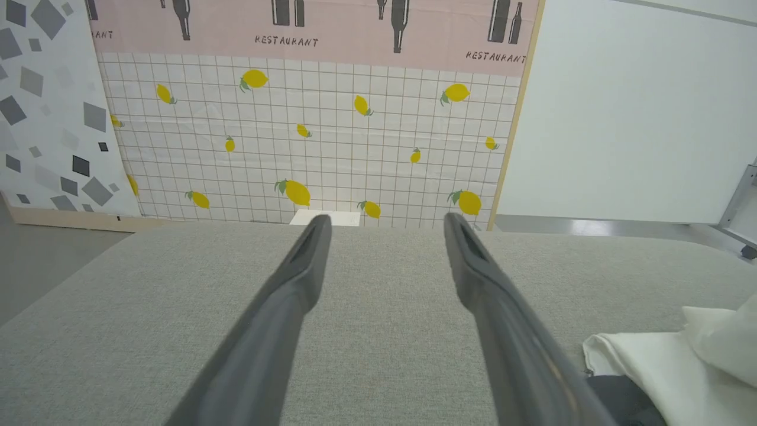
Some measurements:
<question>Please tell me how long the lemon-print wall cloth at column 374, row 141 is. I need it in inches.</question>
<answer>50.1</answer>
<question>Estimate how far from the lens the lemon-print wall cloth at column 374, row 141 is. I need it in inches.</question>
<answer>36.9</answer>
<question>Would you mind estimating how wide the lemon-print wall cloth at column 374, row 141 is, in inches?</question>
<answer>18.6</answer>
